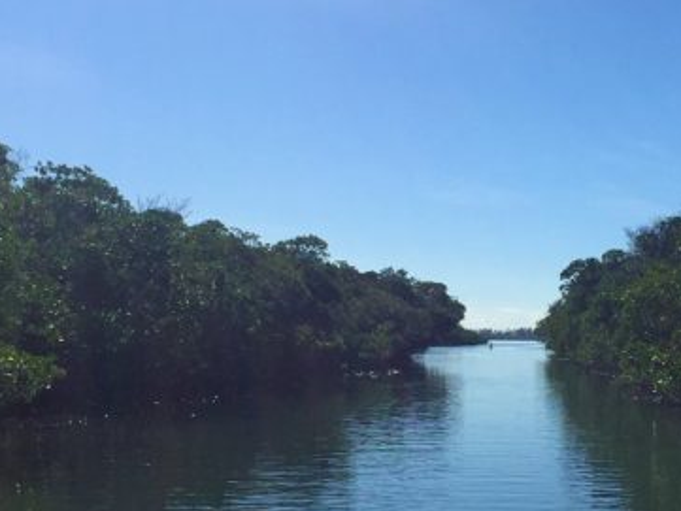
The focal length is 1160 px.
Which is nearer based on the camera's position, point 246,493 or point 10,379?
point 246,493

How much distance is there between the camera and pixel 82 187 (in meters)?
47.0

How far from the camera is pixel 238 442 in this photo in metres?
30.6

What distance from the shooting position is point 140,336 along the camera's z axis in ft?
141

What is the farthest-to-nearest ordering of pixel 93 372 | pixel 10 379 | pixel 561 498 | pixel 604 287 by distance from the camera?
pixel 604 287 → pixel 93 372 → pixel 10 379 → pixel 561 498

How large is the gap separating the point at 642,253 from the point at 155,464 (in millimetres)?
56303

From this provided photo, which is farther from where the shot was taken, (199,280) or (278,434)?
(199,280)

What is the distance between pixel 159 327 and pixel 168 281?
2301 millimetres

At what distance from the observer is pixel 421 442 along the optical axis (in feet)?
98.0

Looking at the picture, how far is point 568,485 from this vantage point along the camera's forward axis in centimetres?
2109

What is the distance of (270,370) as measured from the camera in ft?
194

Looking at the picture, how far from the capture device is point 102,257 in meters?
43.1

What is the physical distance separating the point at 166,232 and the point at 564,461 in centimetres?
2411

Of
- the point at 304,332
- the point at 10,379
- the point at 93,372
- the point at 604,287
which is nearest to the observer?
the point at 10,379

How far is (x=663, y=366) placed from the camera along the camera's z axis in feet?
126

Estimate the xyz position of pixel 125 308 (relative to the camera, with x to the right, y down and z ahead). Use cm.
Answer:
(-759, 193, 4278)

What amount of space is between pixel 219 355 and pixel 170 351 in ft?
21.9

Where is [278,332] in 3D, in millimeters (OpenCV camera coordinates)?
(-3071, 3935, 59380)

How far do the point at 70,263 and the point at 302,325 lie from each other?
23.6m

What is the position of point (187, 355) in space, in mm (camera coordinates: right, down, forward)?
(-5904, 3951, 46446)

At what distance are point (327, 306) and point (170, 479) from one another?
172 ft

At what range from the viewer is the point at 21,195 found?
4247 cm
